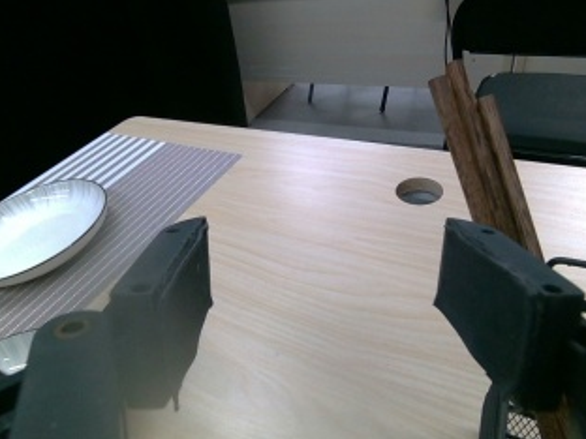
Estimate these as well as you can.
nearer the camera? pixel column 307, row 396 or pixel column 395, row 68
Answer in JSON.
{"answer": "pixel column 307, row 396"}

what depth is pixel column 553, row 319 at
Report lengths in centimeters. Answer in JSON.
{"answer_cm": 6.8}

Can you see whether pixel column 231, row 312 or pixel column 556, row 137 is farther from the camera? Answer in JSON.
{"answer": "pixel column 556, row 137"}

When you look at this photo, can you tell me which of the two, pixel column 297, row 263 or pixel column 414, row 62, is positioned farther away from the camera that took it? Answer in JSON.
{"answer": "pixel column 414, row 62"}

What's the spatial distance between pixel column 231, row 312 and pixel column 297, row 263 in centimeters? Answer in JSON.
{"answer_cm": 7.8}

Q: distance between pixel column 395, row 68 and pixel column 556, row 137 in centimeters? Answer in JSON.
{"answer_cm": 82.8}

